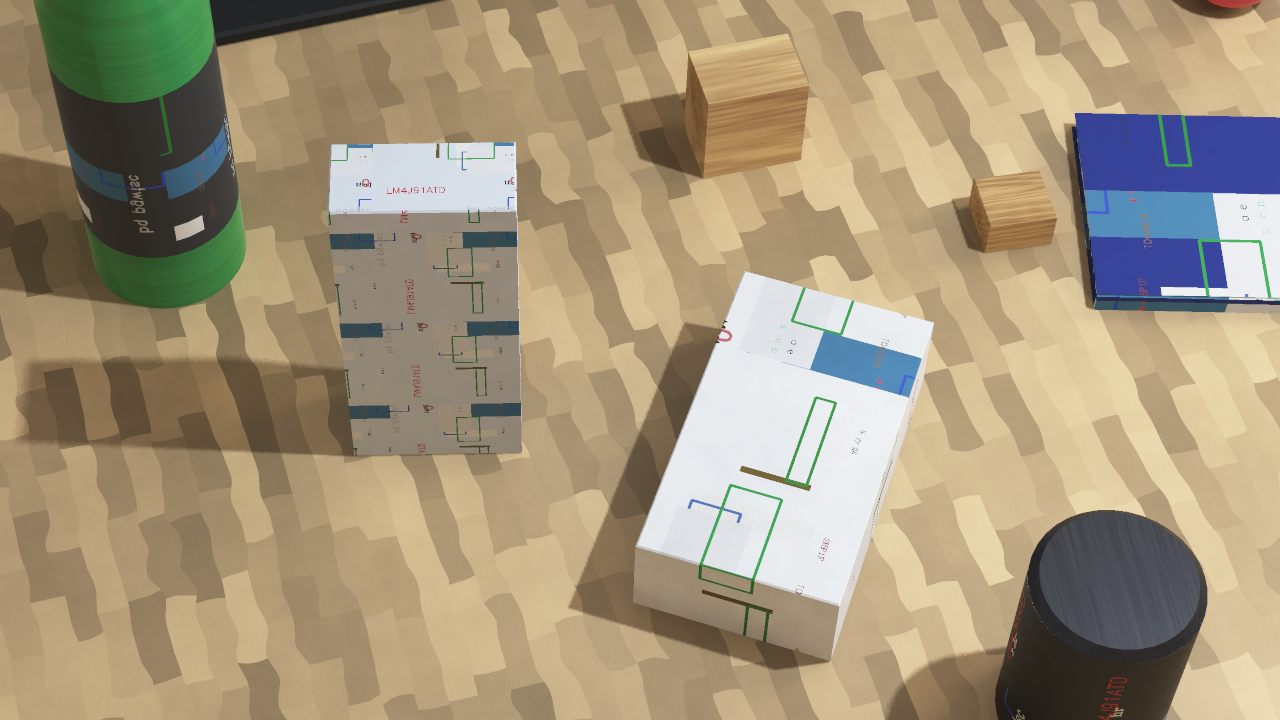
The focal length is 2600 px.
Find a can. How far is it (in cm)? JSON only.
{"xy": [1102, 622], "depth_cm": 105.6}
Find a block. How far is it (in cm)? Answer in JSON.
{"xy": [745, 105], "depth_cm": 129.9}
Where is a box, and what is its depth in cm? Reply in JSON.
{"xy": [782, 465], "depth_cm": 117.2}
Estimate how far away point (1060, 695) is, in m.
1.084
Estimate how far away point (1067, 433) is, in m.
1.247
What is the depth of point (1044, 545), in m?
1.079
